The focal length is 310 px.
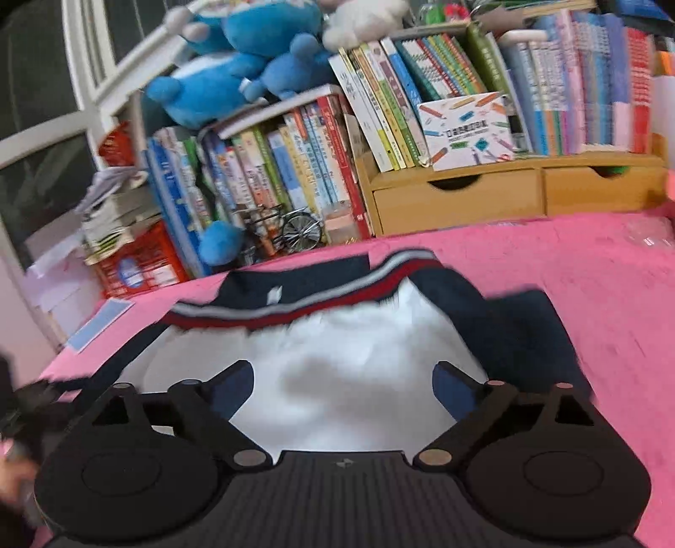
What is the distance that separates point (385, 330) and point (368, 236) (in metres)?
0.261

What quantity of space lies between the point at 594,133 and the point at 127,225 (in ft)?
2.566

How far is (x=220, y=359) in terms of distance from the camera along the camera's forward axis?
10.07 inches

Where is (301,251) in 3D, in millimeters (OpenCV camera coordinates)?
(-69, -69, 523)

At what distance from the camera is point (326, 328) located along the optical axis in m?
0.249

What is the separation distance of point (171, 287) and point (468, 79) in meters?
0.631

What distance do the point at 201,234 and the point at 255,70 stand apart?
0.300 m

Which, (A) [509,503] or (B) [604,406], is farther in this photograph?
(B) [604,406]

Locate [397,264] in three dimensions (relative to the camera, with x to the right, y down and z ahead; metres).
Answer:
(0.048, -0.026, 0.281)

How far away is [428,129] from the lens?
0.356m

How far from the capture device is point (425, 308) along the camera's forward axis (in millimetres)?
226

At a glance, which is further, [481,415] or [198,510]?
[481,415]

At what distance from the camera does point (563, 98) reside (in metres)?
0.286

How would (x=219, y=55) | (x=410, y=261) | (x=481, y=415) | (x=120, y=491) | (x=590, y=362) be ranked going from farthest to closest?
(x=219, y=55)
(x=410, y=261)
(x=590, y=362)
(x=481, y=415)
(x=120, y=491)

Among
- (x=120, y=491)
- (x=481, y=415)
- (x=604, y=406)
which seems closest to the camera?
(x=120, y=491)

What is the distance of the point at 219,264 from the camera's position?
51.4 cm

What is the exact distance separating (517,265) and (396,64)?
329 millimetres

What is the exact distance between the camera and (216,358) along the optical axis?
0.259m

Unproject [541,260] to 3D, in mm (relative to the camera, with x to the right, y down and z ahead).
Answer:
(215, -36, 294)

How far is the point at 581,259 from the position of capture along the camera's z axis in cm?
27.0

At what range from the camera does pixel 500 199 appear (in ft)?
1.217

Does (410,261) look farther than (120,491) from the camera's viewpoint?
Yes

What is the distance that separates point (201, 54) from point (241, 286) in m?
0.425
